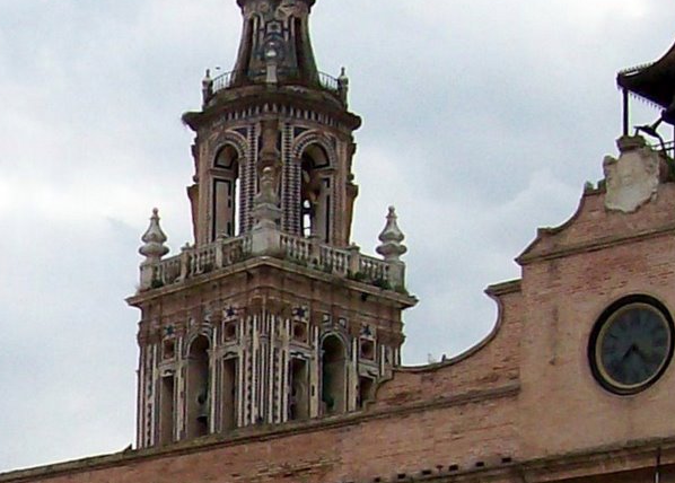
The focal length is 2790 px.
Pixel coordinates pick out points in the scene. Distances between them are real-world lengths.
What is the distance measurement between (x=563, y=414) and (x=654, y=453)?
1932 mm

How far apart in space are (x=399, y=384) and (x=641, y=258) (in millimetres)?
4549

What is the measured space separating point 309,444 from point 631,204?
21.0 ft

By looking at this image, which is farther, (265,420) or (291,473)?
(265,420)

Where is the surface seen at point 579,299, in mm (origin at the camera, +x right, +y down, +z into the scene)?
(3275, 786, 37636)

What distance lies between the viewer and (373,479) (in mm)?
39337

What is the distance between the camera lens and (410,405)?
3931 cm

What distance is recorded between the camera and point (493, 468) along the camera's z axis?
3757 centimetres

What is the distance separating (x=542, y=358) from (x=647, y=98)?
16.7 ft

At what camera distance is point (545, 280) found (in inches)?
1501

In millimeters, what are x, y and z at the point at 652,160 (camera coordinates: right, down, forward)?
(4208, -1077, 37112)

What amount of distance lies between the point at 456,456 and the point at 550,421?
1659 millimetres

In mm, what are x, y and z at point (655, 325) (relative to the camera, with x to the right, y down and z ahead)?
(4216, 1116, 36900)

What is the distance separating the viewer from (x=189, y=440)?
1669 inches

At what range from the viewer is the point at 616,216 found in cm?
3749

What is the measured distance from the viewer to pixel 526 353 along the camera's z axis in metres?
38.1

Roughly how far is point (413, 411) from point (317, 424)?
6.24ft

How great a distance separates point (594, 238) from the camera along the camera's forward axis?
37.7 metres

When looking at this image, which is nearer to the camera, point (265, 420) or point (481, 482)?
point (481, 482)

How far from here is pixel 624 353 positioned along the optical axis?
37.2 meters
